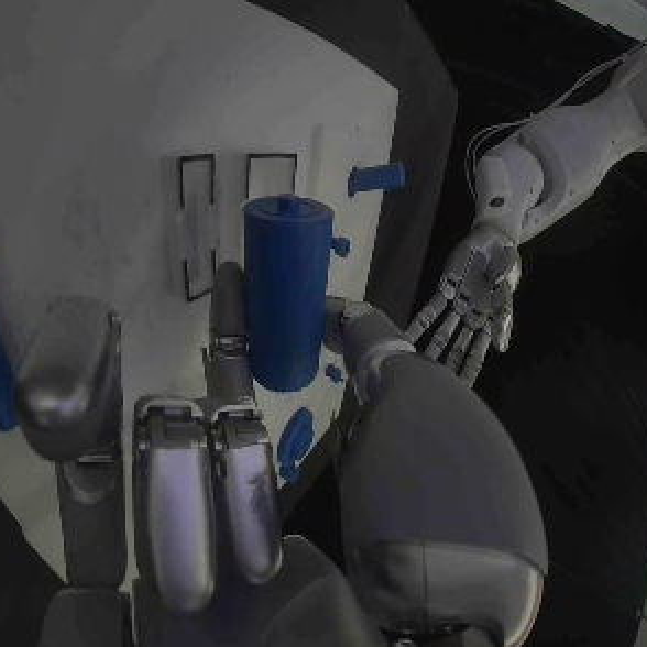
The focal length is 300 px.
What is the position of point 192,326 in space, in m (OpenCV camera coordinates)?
(-0.073, 0.000, 0.155)

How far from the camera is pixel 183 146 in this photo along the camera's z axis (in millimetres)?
118

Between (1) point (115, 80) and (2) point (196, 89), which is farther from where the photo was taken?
(2) point (196, 89)

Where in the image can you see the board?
[49,106]

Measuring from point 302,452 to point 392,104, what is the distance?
32.7 cm

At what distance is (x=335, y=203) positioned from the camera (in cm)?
24.1

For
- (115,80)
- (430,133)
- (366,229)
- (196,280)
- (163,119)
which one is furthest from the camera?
(430,133)

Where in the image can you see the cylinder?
[289,289]

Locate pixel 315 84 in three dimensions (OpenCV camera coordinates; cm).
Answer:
(-0.2, -13.2, 18.3)

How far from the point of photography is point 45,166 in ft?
0.23

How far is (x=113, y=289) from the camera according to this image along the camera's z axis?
0.349 feet

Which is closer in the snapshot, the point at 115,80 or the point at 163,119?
the point at 115,80

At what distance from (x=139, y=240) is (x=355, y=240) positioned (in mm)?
224

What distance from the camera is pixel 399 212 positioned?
417mm

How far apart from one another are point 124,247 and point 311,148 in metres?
0.14

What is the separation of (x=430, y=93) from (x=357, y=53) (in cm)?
25.3

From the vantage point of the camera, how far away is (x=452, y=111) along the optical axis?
54.8 cm

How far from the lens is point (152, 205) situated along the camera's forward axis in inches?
4.46

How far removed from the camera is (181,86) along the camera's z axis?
0.11 meters
